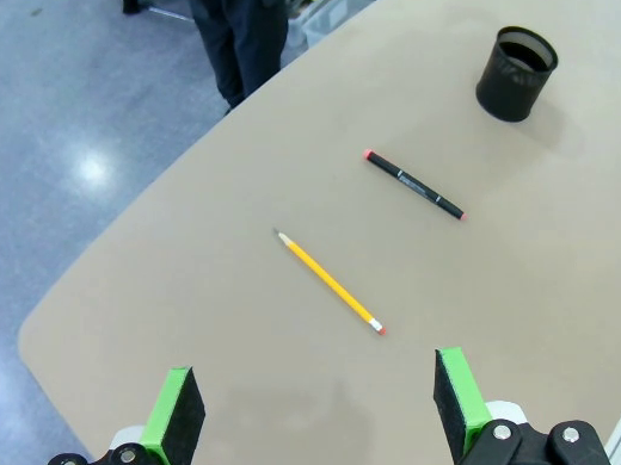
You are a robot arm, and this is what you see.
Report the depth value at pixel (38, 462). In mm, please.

roughly 1205 mm

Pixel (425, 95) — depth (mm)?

roughly 539 mm

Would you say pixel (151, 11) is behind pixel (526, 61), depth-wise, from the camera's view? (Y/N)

Y

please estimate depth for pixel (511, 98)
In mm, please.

roughly 482 mm

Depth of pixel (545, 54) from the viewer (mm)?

roughly 461 mm

